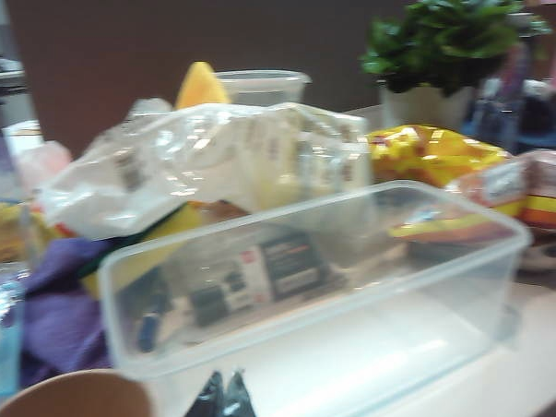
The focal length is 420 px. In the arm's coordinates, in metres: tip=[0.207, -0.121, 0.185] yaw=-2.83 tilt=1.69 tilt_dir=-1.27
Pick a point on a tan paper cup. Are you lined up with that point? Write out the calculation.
Tan paper cup: pixel (63, 411)
Spot straight below the gripper: below the image
Offset right in the image ~ -0.094 m
Offset up in the image ~ 0.077 m
Image right, in the arm's axes = (cos(yaw), sin(yaw)) = (cos(-2.83), sin(-2.83)) = (-0.952, -0.307)
Image up, in the arm's axes = (-sin(yaw), cos(yaw)) = (0.307, -0.952)
Move = offset right * image right + offset up * image up = -0.094 * (-0.952, -0.307) + 0.077 * (0.307, -0.952) = (0.113, -0.044) m
Target = tip + move = (0.207, -0.121) + (0.113, -0.044) = (0.320, -0.165) m
Distance to move = sqrt(0.113**2 + (-0.044)**2) = 0.121 m
Lined up (within 0.02 m)? 0.121 >= 0.02, so no
